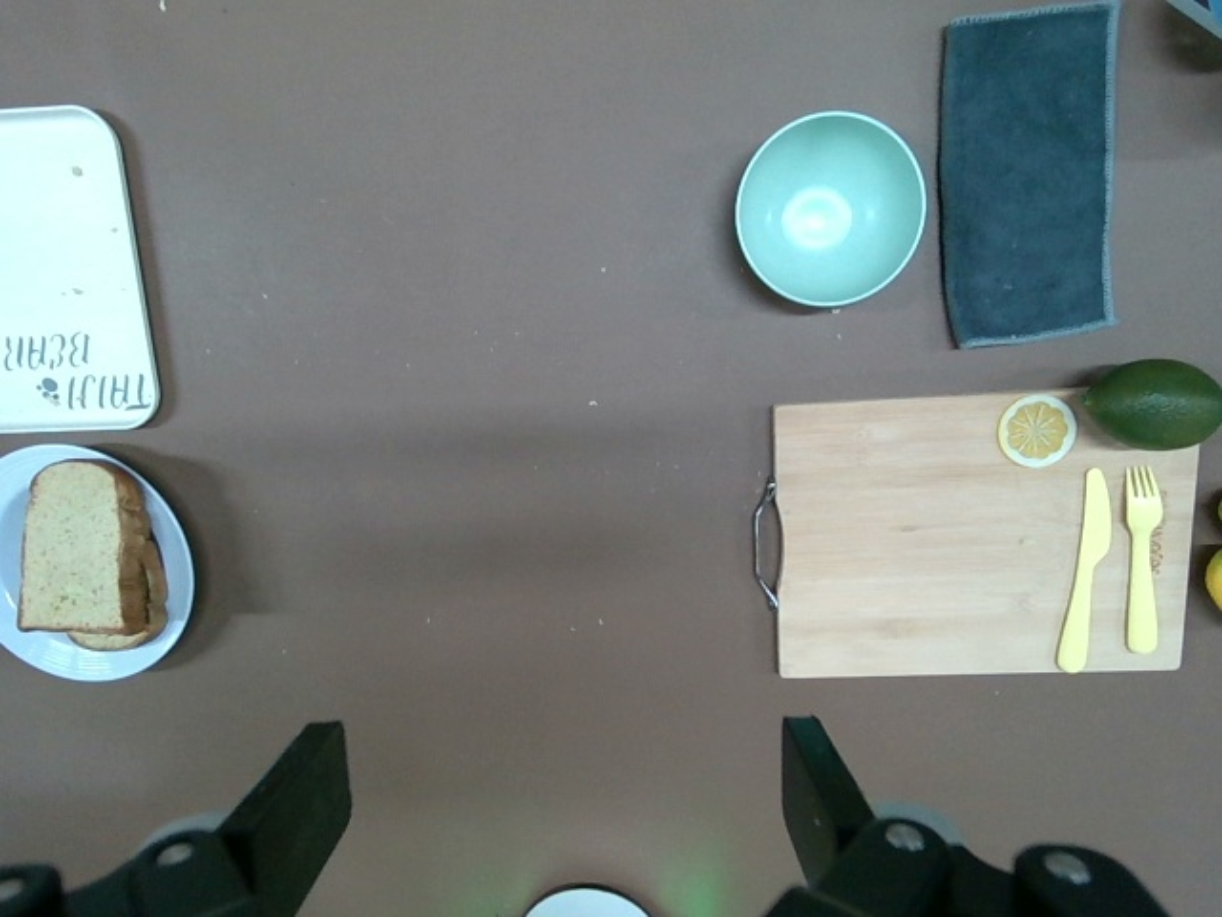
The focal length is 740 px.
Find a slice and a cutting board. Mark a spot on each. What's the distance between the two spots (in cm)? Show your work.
Slice: pixel (86, 516), depth ≈ 59.6 cm
Cutting board: pixel (930, 549), depth ≈ 60.8 cm
Gap in the image plane ≈ 69.1 cm
Depth gap = 60.8 - 59.6 = 1.2 cm
Distance = √(gap in the image plane² + depth gap²) = √(69.1² + 1.2²) = 69.1 cm
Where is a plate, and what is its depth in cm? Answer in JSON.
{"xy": [48, 650], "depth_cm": 66.6}
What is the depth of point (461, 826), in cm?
70.3
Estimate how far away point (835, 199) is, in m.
0.56
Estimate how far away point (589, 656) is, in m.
0.66
